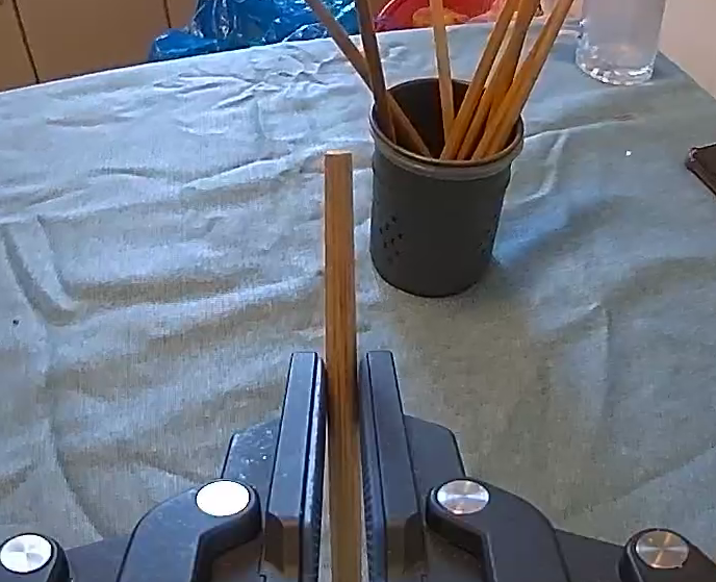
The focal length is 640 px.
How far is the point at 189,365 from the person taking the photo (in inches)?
13.39

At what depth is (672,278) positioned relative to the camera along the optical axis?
0.376m

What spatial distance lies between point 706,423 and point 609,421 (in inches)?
2.25

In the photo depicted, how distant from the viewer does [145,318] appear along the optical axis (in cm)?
36.4

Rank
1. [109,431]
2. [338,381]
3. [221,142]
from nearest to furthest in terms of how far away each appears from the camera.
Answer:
[338,381] → [109,431] → [221,142]

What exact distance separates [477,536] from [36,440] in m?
0.299

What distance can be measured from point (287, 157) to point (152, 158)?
0.108m

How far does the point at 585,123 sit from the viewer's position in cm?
49.4

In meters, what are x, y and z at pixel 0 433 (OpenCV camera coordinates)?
(-0.193, 0.083, 0.305)

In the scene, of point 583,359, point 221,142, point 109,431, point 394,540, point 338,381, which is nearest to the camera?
point 394,540

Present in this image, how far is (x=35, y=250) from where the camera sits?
0.403 m

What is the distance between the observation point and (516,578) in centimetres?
6.5

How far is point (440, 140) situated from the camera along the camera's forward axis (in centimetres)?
36.2

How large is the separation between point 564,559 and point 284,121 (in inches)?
18.71

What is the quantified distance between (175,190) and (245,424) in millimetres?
205

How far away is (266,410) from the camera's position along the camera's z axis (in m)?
0.322

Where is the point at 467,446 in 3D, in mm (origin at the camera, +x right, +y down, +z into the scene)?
(54, 77, 307)

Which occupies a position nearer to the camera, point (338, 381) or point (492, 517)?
point (492, 517)

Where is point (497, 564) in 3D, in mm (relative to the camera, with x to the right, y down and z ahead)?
(16, 32, 67)

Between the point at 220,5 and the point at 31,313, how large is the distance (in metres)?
0.718

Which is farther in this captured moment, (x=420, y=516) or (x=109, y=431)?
(x=109, y=431)

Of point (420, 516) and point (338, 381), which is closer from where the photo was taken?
point (420, 516)

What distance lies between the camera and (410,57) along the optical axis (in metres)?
0.574
